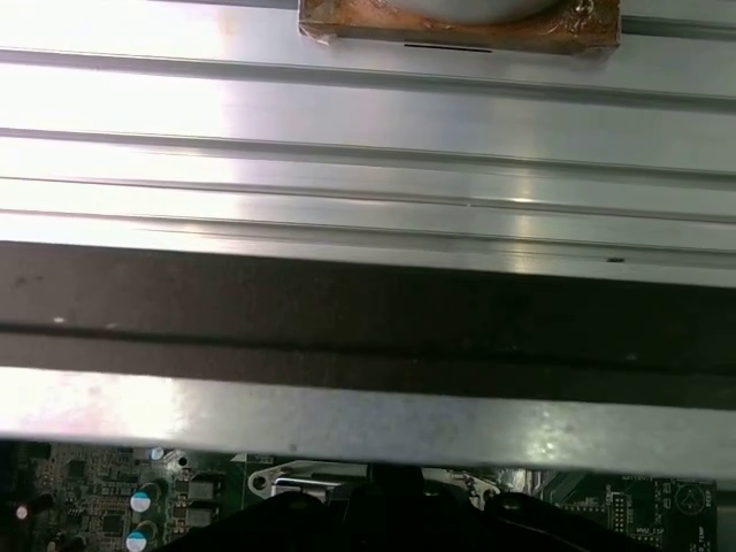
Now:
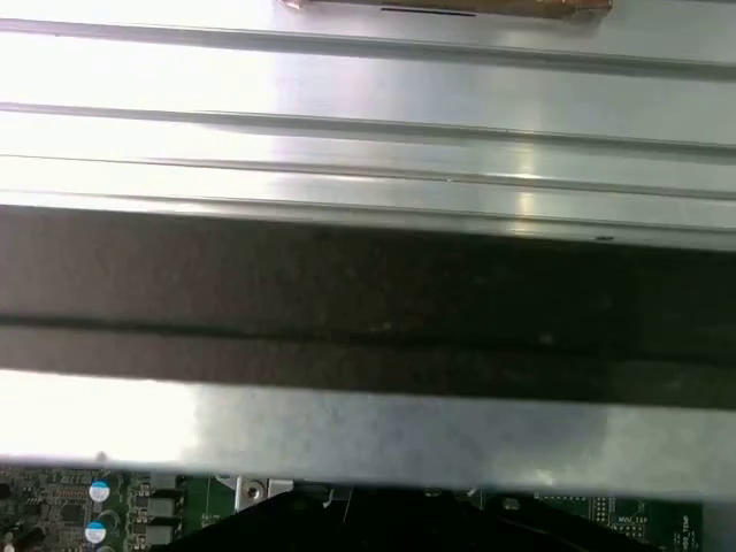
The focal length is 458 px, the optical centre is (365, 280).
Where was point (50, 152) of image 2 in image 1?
[88, 179]
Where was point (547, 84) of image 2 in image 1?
[558, 115]
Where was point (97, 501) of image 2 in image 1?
[137, 512]
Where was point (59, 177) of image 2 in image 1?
[96, 203]
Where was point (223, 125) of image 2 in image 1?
[252, 154]
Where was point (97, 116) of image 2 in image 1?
[133, 145]
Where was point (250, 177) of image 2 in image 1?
[277, 203]
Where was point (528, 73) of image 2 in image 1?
[539, 104]
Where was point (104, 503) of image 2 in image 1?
[143, 513]
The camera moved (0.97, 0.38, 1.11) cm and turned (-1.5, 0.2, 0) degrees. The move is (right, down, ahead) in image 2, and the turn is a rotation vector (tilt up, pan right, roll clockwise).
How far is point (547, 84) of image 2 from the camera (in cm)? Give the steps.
Same point in image 1: (558, 115)
Lens distortion: small
Without the rotation = (558, 115) rotated by (1.5, -0.2, 0) degrees = (558, 102)
Shift in y = 102 - 84 = 18 px
Pixels from centre = 102 - 280 = -178 px
Depth = (focal length * move down - pixels from centre * move ahead) / shift = (458 * 0.38 - (-178) * 1.11) / 18 = (174.04 - (-197.58)) / 18 = 371.62 / 18 = 20.6 cm
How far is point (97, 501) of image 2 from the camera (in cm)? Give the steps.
Same point in image 1: (137, 512)
Lens distortion: small
Without the rotation = (137, 512) rotated by (1.5, -0.2, 0) degrees = (138, 498)
Shift in x = 138 - 97 = 41 px
Pixels from centre = 138 - 365 = -227 px
Depth = (focal length * move right - pixels from centre * move ahead) / shift = (458 * 0.97 - (-227) * 1.11) / 41 = (444.26 - (-251.97)) / 41 = 696.23 / 41 = 17.0 cm
